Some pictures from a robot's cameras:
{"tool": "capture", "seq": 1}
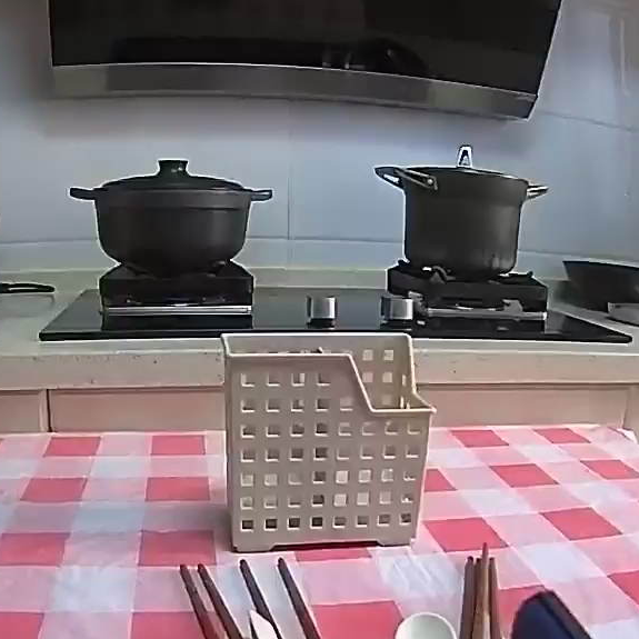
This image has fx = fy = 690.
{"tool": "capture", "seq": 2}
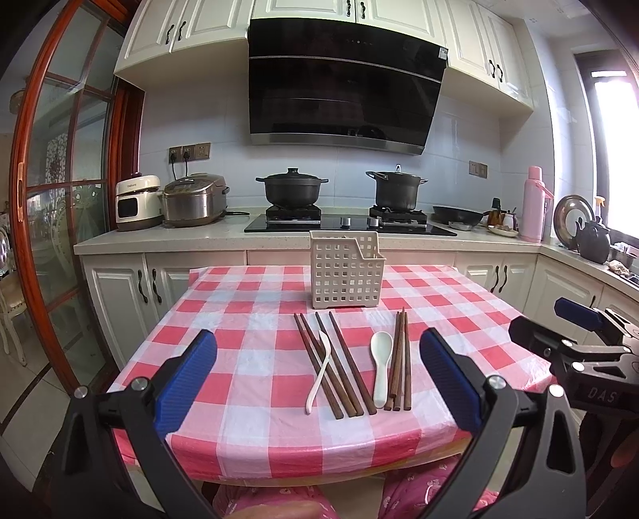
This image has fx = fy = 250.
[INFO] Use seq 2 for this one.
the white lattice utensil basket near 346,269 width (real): 15 centimetres.
